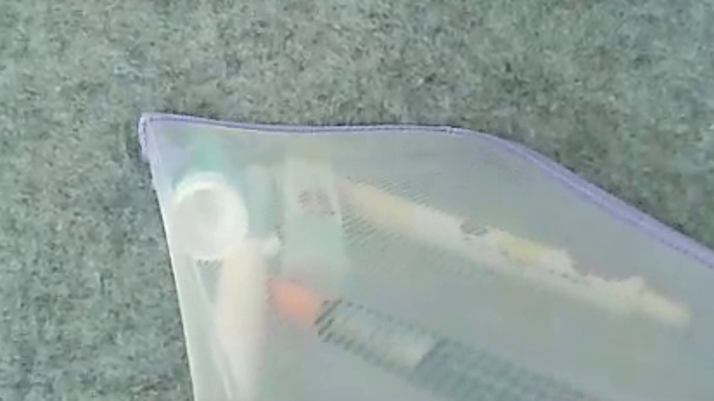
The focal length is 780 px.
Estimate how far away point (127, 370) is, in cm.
26.7
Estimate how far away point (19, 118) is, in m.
0.27
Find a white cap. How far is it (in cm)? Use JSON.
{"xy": [210, 218], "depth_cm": 25.5}
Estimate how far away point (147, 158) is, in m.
0.27
